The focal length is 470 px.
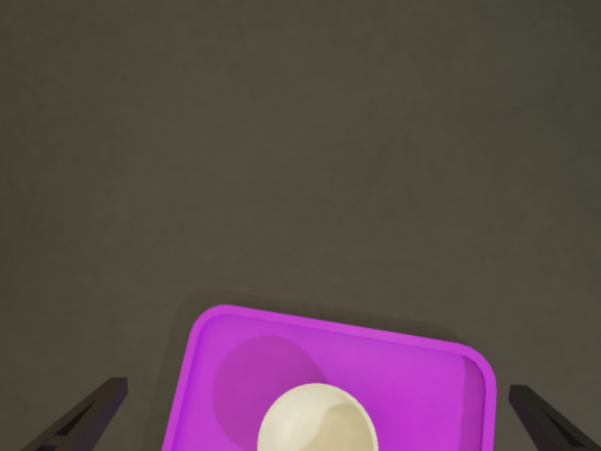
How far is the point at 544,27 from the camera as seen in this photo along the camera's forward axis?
1.432ft

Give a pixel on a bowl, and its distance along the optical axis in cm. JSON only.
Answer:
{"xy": [317, 427], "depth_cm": 35.8}

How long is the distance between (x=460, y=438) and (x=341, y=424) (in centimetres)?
8.7

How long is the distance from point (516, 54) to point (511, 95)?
44mm

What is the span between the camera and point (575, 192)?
385mm

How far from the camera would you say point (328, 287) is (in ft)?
1.300

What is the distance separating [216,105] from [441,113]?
21.9 cm

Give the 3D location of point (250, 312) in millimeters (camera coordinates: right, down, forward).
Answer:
(-41, 73, 388)

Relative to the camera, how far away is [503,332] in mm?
362

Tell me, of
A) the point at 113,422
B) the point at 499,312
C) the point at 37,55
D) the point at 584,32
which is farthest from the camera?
the point at 37,55

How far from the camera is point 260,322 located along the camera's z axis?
394 mm

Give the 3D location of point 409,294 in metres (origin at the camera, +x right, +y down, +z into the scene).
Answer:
(0.089, 0.056, 0.383)

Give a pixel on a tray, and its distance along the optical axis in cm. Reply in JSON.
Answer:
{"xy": [373, 366], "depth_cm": 36.8}

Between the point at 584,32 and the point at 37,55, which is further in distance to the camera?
the point at 37,55

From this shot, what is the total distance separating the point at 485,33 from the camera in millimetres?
445

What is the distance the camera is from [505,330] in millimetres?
362

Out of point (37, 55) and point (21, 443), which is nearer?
point (21, 443)

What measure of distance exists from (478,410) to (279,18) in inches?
16.29

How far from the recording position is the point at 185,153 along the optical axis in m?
0.460
